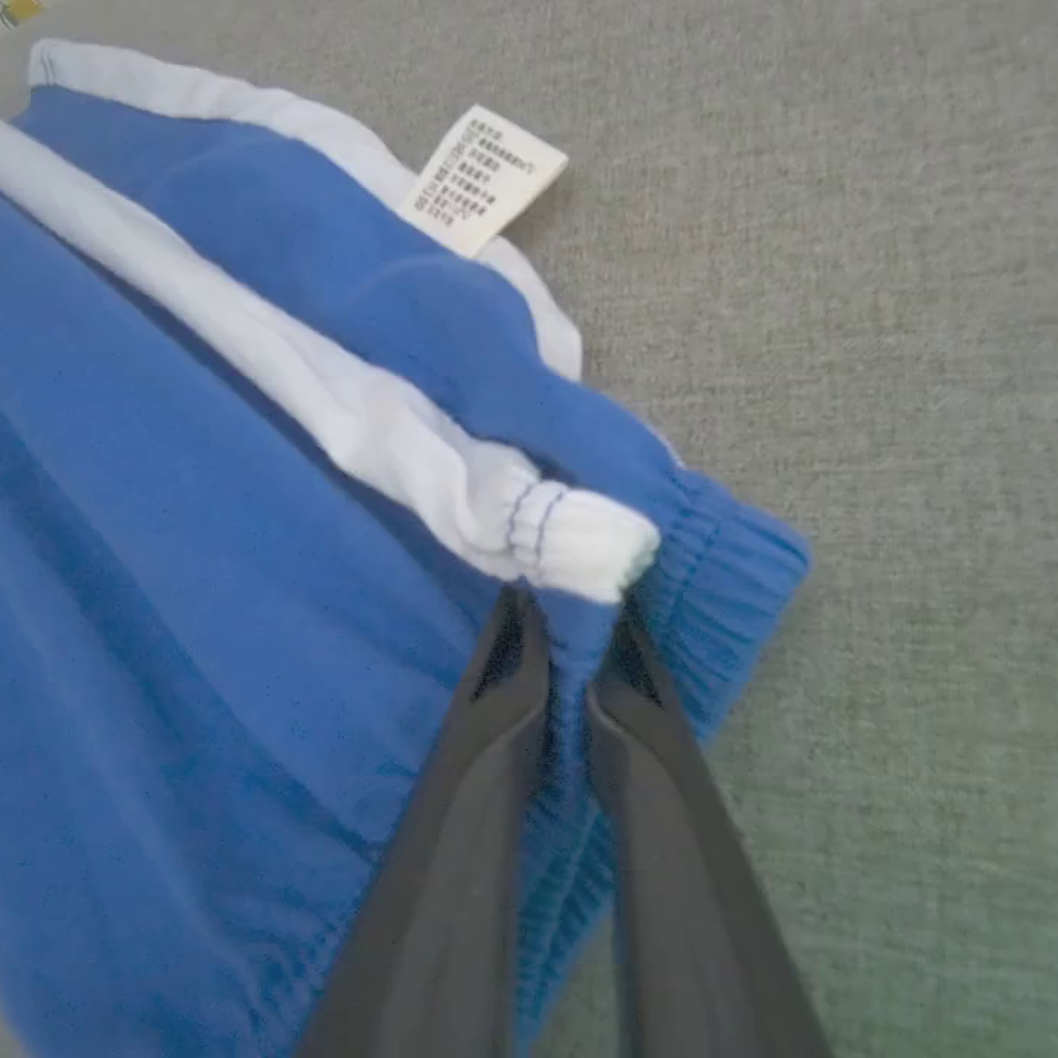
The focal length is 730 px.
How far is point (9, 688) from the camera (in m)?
0.141
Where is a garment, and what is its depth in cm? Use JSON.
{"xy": [37, 515], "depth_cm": 14.7}
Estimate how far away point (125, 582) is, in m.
0.137
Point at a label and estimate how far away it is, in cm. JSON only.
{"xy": [481, 177], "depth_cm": 13.5}
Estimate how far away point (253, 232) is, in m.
0.149
